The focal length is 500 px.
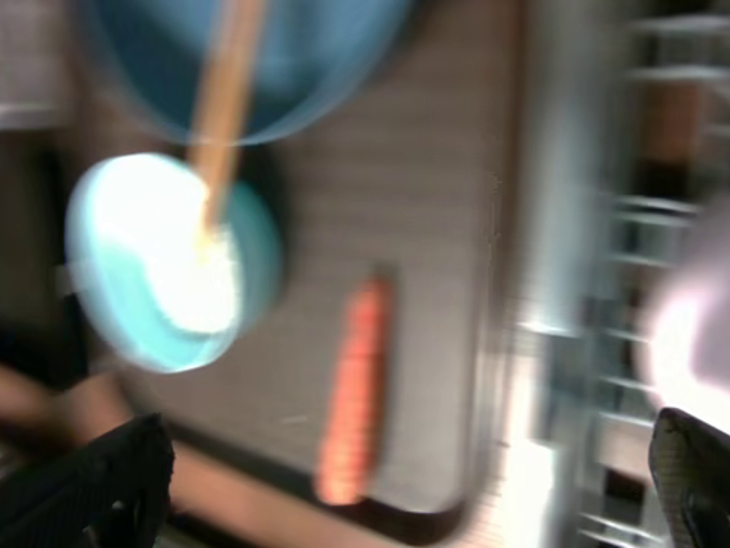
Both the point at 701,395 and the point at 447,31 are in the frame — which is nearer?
the point at 701,395

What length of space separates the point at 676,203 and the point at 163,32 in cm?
27.1

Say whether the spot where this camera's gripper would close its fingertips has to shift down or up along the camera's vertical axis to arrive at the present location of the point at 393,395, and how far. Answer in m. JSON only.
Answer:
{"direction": "down", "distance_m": 0.031}

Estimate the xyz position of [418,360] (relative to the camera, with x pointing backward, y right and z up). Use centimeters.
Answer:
(-25.3, 2.8, -4.4)

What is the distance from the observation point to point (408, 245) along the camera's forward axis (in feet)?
0.795

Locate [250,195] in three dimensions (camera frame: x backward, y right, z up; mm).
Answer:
(-285, -65, 44)

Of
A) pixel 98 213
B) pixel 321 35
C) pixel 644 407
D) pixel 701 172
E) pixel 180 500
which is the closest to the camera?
pixel 701 172

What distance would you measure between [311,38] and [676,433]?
22.9 cm

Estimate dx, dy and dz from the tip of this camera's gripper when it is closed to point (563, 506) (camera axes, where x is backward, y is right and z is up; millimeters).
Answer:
(-98, 73, -59)

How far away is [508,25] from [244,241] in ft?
0.540

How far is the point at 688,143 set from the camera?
17.4 cm

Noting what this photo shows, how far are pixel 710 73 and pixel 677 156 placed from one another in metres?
0.030

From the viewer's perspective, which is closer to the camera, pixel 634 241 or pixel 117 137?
pixel 634 241

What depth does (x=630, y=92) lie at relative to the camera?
179mm

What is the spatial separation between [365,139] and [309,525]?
24.7cm

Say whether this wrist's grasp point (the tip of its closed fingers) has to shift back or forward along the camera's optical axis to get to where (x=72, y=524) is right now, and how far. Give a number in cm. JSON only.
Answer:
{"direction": "back", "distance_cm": 1.7}

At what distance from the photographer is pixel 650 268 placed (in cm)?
18.0

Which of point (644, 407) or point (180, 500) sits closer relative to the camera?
point (644, 407)

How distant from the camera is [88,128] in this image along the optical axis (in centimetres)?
34.2

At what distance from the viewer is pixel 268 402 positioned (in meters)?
0.318

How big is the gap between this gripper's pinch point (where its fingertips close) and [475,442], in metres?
0.165

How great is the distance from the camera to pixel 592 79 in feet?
0.344

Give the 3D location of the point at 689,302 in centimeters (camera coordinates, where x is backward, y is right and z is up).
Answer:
(-9.8, 6.8, -0.6)

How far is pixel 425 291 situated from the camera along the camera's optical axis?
24.3 cm

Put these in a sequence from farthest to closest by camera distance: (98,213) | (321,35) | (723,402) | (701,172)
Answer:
1. (98,213)
2. (321,35)
3. (701,172)
4. (723,402)

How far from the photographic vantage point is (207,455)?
364mm
